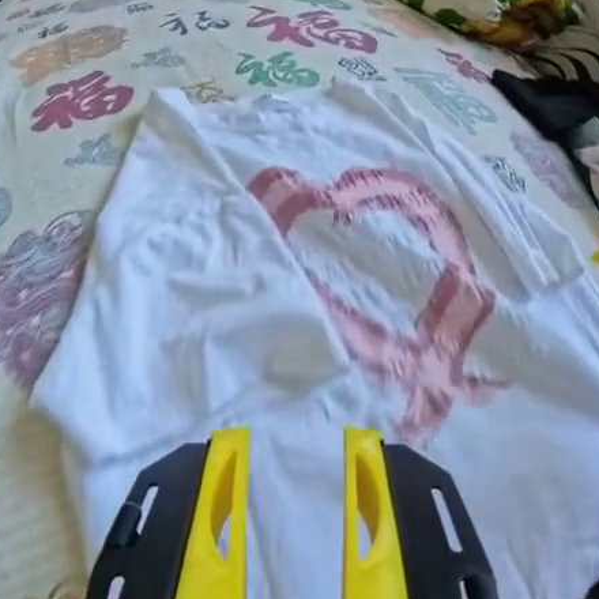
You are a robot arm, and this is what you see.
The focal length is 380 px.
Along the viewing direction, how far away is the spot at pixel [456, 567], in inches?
2.4in or so.
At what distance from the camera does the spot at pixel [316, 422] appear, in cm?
Roughly 25.4cm.
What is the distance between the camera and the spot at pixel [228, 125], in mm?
It's roughly 372mm from the lens.
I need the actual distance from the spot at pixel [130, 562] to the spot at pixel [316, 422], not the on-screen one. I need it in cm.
20.1cm or so.
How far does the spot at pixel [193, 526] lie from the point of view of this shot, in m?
I'd say 0.072m.
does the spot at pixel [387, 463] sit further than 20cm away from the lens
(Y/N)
N
